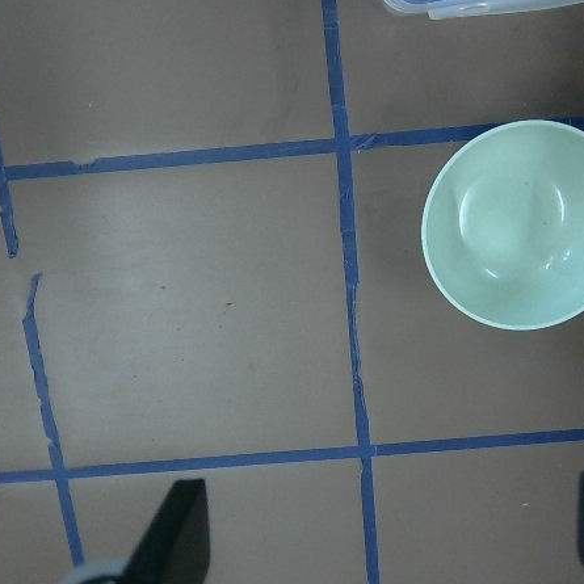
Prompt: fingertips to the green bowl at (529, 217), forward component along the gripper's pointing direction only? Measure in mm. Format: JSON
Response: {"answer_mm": 289}

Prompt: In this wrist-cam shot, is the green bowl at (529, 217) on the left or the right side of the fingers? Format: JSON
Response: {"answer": "right"}

